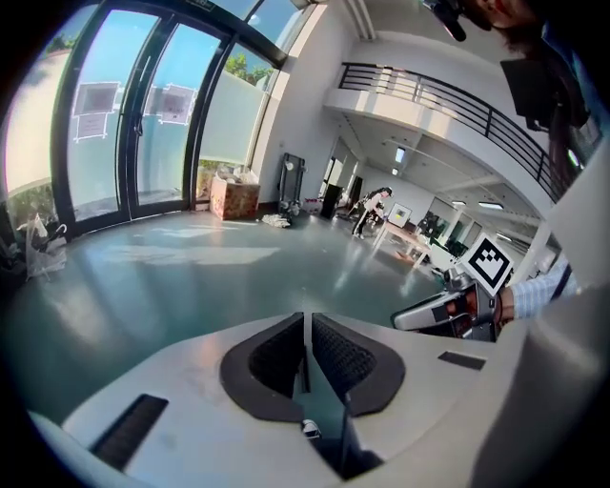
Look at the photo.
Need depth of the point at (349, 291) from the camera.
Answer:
approximately 4.2 feet
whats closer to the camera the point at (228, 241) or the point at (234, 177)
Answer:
the point at (228, 241)
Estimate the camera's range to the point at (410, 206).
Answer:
approximately 18.1 feet
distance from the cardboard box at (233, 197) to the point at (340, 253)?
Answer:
approximately 5.2 feet
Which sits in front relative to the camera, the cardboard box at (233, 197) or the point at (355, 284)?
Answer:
the point at (355, 284)
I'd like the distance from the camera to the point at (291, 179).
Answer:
approximately 8.6 feet
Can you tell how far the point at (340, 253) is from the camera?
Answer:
approximately 6.3 feet
